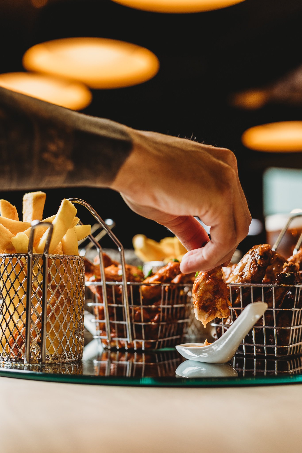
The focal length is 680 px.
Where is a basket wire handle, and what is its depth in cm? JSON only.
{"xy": [43, 290], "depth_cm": 54.9}
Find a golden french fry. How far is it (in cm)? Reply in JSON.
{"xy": [58, 226], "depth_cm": 57.5}
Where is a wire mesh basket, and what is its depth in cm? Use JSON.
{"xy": [132, 306], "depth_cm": 70.9}
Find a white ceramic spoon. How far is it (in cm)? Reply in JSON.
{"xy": [226, 339], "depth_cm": 54.1}
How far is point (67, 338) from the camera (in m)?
0.582
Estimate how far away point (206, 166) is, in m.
0.492
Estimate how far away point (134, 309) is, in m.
0.721
